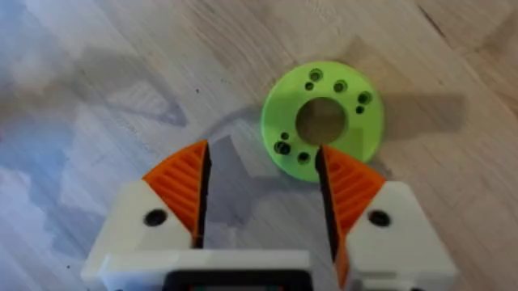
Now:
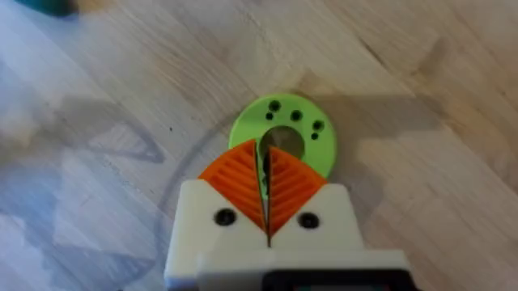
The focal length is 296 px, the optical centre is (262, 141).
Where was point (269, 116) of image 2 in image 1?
[308, 86]
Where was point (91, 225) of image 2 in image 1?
[101, 190]
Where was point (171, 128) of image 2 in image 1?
[197, 90]
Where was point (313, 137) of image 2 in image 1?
[358, 111]
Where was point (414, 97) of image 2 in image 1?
[475, 77]
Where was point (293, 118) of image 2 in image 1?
[336, 89]
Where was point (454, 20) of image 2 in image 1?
out of view
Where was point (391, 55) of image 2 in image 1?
[453, 27]
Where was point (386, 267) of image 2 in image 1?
on the gripper
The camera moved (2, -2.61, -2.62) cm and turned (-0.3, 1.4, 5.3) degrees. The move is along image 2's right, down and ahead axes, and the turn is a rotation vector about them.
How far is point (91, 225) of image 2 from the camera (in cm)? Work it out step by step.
In image 1: (101, 190)
Lens distortion: small
With the camera's turn undone = (101, 190) rotated by (0.3, -1.4, -5.3) degrees = (97, 204)
Shift in y = 204 - 225 = -21 px
Pixels from centre = 204 - 141 = 63 px
Depth = (focal length * move down - pixels from centre * move ahead) / shift = (296 * (-2.61) - 63 * (-2.62)) / (-21) = (-772.56 - (-165.06)) / (-21) = -607.5 / (-21) = 28.9 cm
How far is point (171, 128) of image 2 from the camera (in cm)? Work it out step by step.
In image 1: (197, 90)
Lens distortion: small
With the camera's turn undone = (197, 90) rotated by (0.3, -1.4, -5.3) degrees = (185, 95)
Shift in y = 95 - 128 = -33 px
Pixels from centre = 95 - 141 = -46 px
Depth = (focal length * move down - pixels from centre * move ahead) / shift = (296 * (-2.61) - (-46) * (-2.62)) / (-33) = (-772.56 - 120.52) / (-33) = -893.08 / (-33) = 27.1 cm
